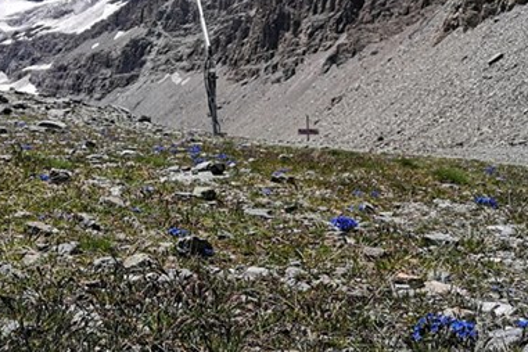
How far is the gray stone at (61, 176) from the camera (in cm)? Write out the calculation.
Opposite edges: (48, 176), (72, 177)
Real size ≈ 37.0 cm
Size in pixels = √((72 − 48)² + (177 − 176)²) = 24 px
Focal length ≈ 570 px
Distance from the camera = focal length × real size ÷ size in pixels = 570 × 37.0 ÷ 24 = 878.8 cm
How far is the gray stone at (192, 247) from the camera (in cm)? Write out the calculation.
Opposite edges: (176, 244), (214, 251)
Real size ≈ 38.3 cm
Size in pixels = √((214 − 176)² + (251 − 244)²) = 39 px
Distance from the camera = focal length × real size ÷ size in pixels = 570 × 38.3 ÷ 39 = 559.8 cm
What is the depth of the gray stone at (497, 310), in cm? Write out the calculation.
Opposite edges: (480, 305), (514, 310)
Real size ≈ 27.0 cm
Size in pixels = √((514 − 480)² + (310 − 305)²) = 34 px
Distance from the camera = focal length × real size ÷ size in pixels = 570 × 27.0 ÷ 34 = 452.6 cm
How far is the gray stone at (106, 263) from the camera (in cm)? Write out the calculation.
Opposite edges: (93, 265), (116, 260)
Real size ≈ 21.3 cm
Size in pixels = √((116 − 93)² + (265 − 260)²) = 24 px
Distance from the camera = focal length × real size ÷ size in pixels = 570 × 21.3 ÷ 24 = 505.9 cm
